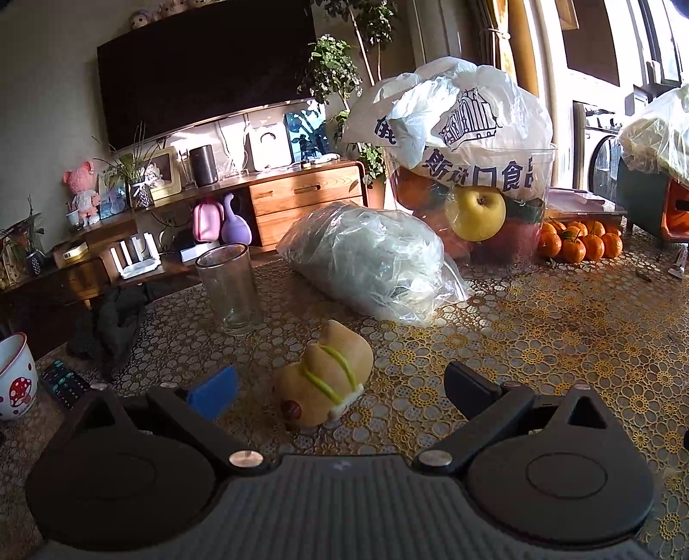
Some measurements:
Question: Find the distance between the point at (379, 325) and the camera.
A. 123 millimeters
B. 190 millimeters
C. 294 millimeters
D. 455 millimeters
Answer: C

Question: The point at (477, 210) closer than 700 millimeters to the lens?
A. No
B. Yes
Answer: B

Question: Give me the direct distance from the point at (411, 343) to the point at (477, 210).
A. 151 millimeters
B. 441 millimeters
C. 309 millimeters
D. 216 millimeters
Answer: A

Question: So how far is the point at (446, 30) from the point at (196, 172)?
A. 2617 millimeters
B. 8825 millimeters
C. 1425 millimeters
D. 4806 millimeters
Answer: C

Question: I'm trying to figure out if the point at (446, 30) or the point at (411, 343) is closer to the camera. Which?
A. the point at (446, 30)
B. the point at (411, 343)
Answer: B

